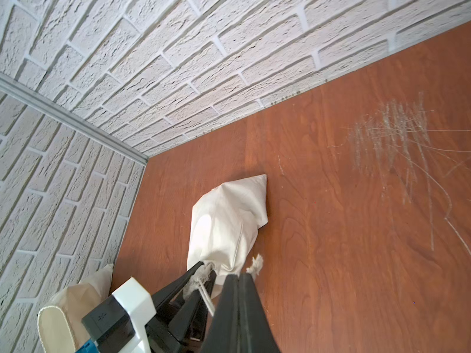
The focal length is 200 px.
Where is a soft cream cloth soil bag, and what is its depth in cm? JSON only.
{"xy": [229, 215], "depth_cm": 35.8}
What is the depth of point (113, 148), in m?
0.82
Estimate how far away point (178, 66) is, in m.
0.51
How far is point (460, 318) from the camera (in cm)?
22.8
